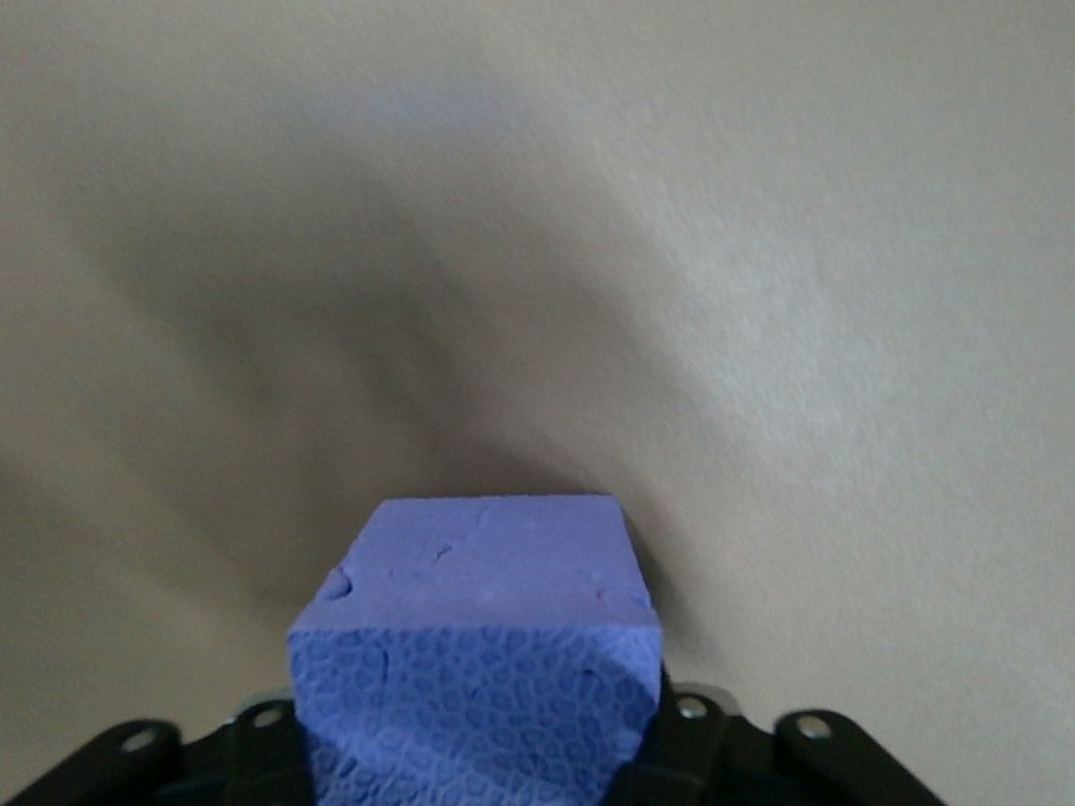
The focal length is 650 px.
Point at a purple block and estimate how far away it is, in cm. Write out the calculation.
Pixel: (476, 654)
Endpoints: (289, 650), (660, 650)
Size in the image = 660 - 289 = 371 px
True size ≈ 5.8 cm
Depth = focal length · true size / size in the image = 650 · 5.8 / 371 = 10.2 cm
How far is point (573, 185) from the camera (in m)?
0.14
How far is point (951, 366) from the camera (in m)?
0.14
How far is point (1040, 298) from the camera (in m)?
0.14
